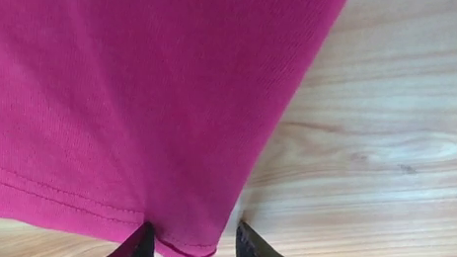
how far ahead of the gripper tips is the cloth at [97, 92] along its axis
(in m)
about 0.006 m
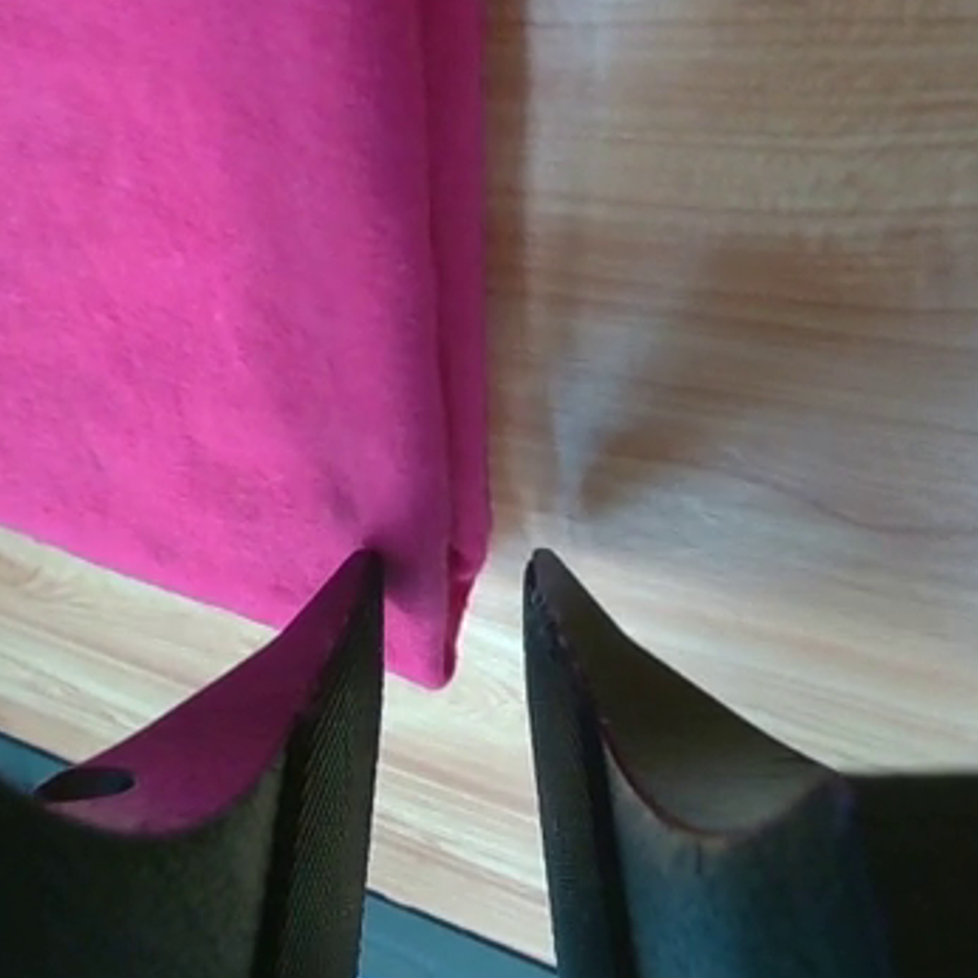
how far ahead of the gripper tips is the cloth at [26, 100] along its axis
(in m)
about 0.029 m
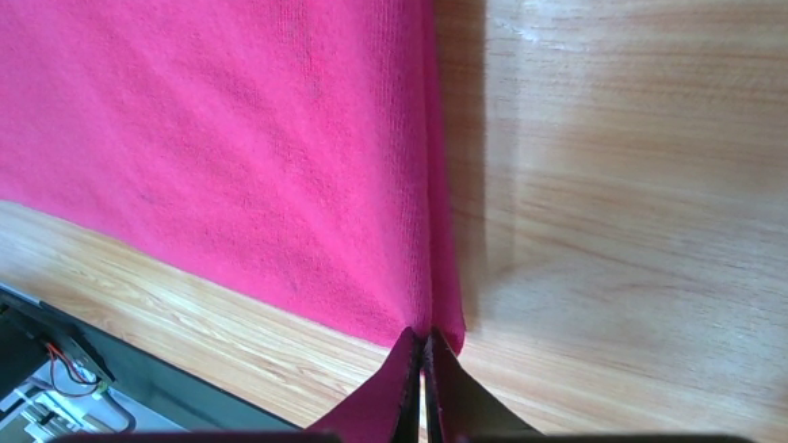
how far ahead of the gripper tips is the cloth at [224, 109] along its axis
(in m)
about 0.040 m
